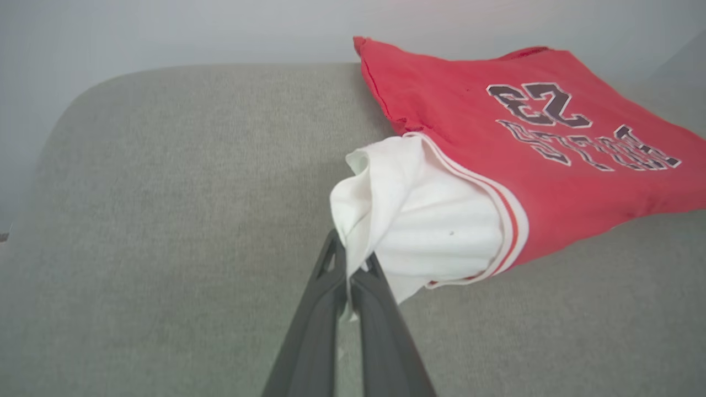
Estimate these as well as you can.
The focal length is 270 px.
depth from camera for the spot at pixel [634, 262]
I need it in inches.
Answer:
Approx. 9.0 inches
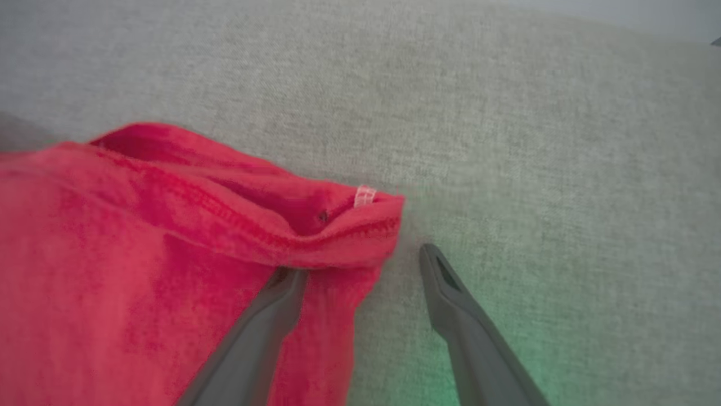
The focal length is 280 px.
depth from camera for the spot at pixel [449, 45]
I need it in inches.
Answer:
Approx. 4.7 inches
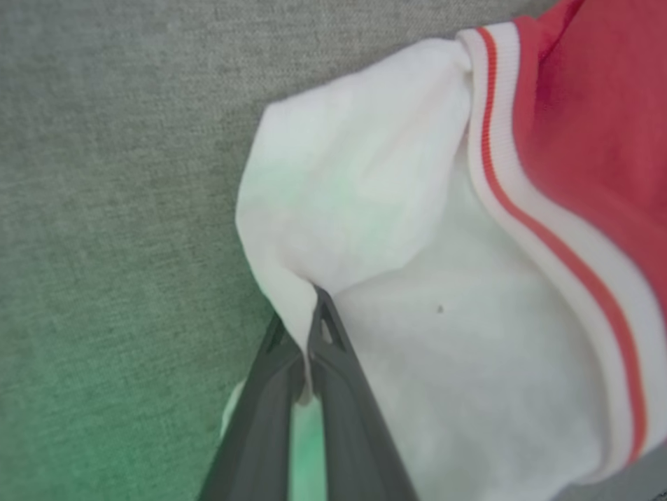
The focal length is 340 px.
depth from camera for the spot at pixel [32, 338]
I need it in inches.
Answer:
Approx. 2.8 inches
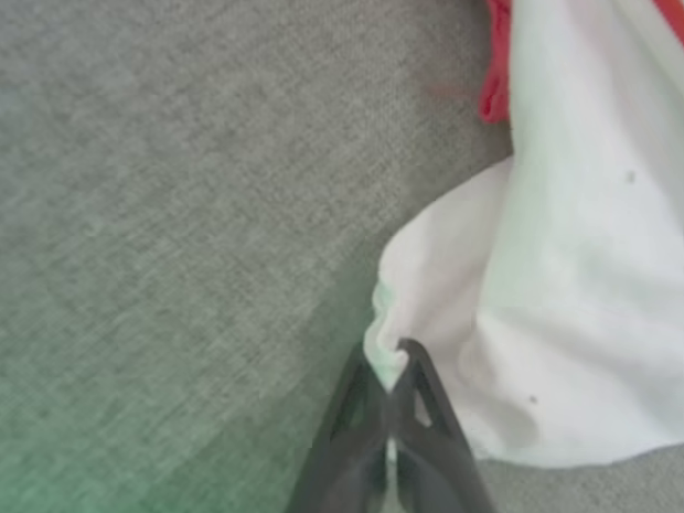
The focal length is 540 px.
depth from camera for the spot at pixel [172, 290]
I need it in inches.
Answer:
Approx. 3.7 inches
